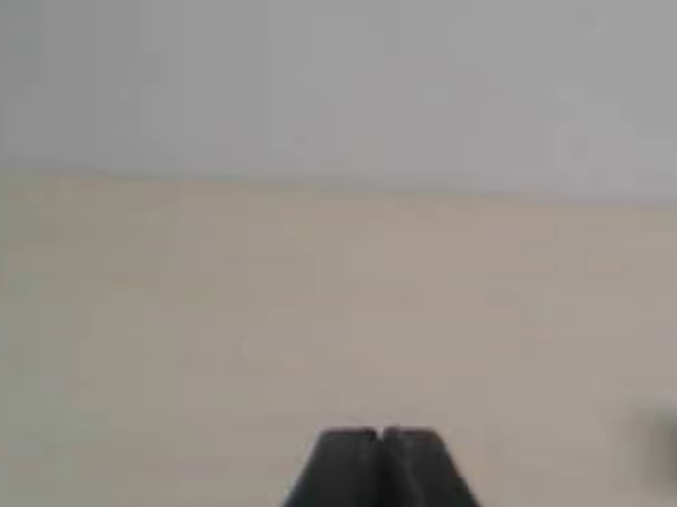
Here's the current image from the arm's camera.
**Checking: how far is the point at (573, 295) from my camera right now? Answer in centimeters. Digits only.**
60.2

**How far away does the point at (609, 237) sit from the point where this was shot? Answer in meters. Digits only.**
0.670

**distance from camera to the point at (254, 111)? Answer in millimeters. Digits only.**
702

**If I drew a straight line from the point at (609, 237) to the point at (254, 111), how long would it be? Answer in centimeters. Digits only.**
24.8

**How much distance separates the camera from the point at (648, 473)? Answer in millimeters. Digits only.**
463

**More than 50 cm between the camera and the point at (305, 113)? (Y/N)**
Y.

